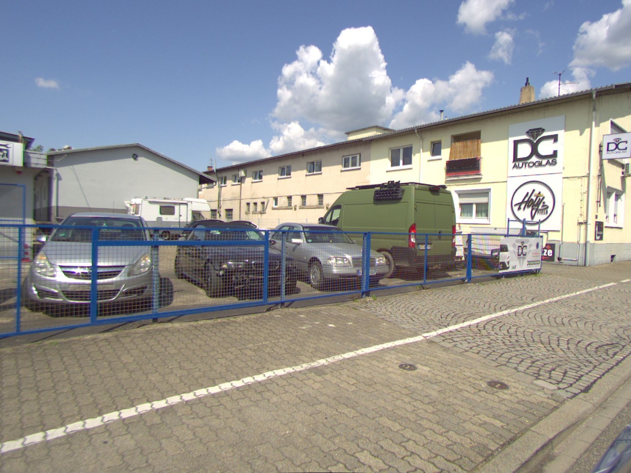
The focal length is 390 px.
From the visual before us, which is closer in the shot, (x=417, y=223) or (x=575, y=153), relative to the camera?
(x=417, y=223)

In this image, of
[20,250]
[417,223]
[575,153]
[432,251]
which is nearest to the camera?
[20,250]

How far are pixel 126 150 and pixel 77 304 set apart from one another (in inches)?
1162

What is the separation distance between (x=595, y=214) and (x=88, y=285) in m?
18.8

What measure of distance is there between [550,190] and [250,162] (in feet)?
88.3

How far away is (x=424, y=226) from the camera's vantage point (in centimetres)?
1035

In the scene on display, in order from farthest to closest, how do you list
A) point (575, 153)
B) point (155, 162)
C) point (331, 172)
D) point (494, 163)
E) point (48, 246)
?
point (155, 162), point (331, 172), point (494, 163), point (575, 153), point (48, 246)

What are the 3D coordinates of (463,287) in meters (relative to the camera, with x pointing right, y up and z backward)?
(3.54, -1.17, -9.28)

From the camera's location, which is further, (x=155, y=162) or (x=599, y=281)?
(x=155, y=162)

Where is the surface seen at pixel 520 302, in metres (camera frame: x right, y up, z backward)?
(4.04, -1.26, -7.62)

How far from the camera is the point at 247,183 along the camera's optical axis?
130 ft

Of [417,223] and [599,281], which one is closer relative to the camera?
[417,223]

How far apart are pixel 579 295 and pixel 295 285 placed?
641 centimetres

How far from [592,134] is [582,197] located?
2.62 metres

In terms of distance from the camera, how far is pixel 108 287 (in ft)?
17.9

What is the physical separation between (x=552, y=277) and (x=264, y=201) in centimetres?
2835

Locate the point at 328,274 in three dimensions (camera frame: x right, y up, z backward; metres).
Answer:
(0.29, -0.77, -8.35)

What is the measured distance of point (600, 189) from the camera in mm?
16353

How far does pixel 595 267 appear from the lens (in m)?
15.7

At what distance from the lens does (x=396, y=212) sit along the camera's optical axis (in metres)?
10.5

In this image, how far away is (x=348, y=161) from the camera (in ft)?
102

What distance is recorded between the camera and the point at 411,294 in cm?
819

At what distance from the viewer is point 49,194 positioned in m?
32.2
